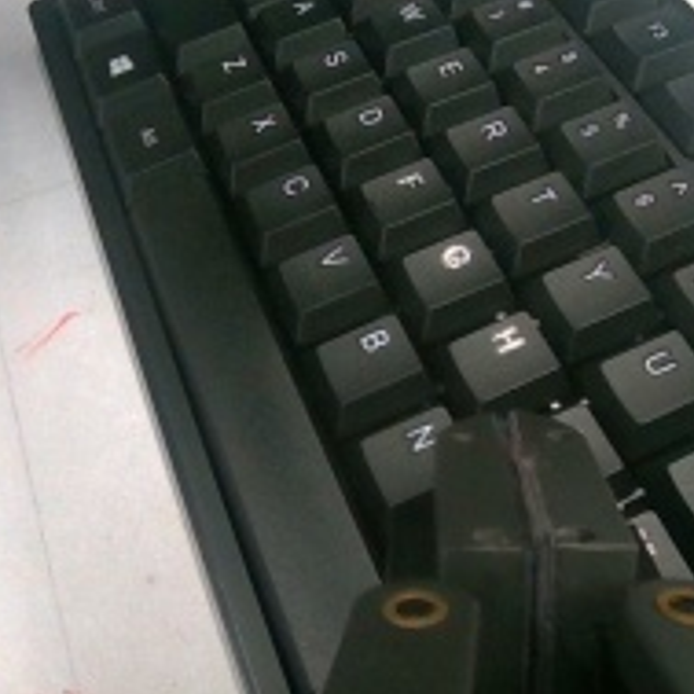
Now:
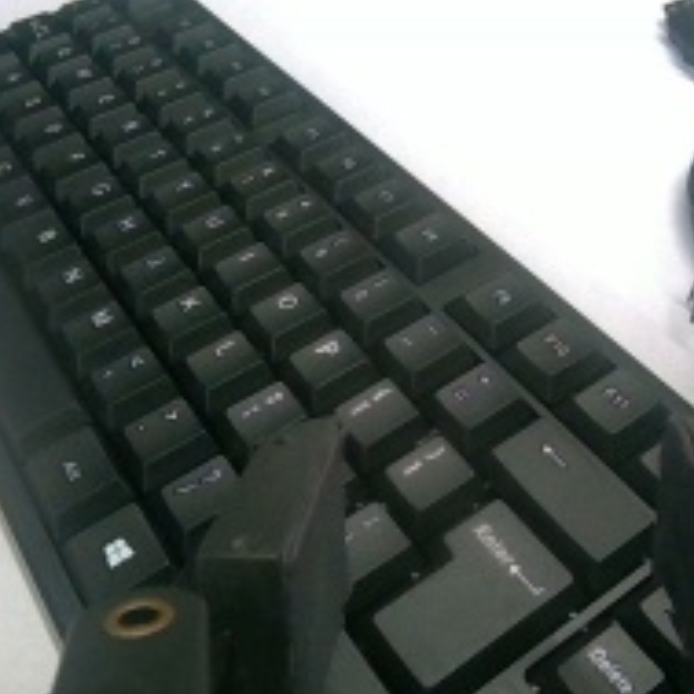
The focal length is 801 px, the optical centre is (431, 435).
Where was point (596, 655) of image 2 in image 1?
out of view
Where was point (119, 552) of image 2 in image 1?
out of view
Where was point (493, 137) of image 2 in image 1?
out of view
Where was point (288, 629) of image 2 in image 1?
on the gripper
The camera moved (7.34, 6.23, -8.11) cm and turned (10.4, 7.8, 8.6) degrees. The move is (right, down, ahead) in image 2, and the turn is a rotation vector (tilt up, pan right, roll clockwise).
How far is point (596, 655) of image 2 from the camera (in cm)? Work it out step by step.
Same point in image 1: out of view, so can't triangulate
Depth ≈ 13.4 cm
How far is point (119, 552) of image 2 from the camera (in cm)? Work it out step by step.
Same point in image 1: out of view, so can't triangulate
Depth ≈ 15.1 cm
